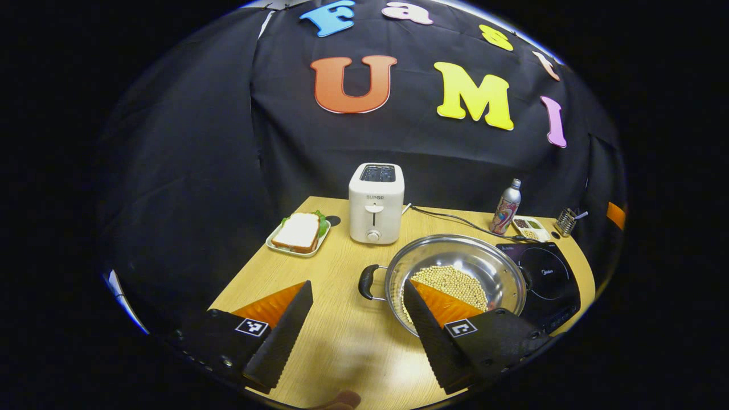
the white toaster at x=376, y=211–the steel pot at x=456, y=267 distance (cm) ... 22.2
the steel pot at x=456, y=267 distance from viewpoint (cm) ... 33.5
the white toaster at x=376, y=211 observed depth (cm) ... 36.1
3D dist the sandwich at x=299, y=233 to the bottle at x=506, y=208 (cm) ... 55.9
viewer distance to the sandwich at x=299, y=233 (cm) ... 39.8
depth order pixel x=363, y=213 vs pixel x=300, y=169 - farther ... pixel x=300, y=169
direct distance pixel x=347, y=244–pixel x=362, y=158 (cm) ... 39.9
